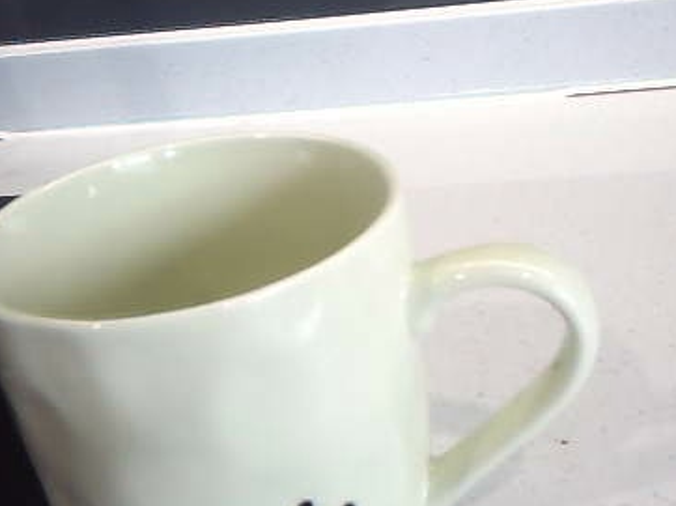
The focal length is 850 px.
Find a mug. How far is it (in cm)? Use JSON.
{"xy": [202, 314], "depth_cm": 13.8}
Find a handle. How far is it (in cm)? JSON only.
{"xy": [521, 267], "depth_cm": 16.8}
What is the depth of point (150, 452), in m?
0.149
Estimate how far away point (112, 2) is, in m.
0.516
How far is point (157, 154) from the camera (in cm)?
20.5
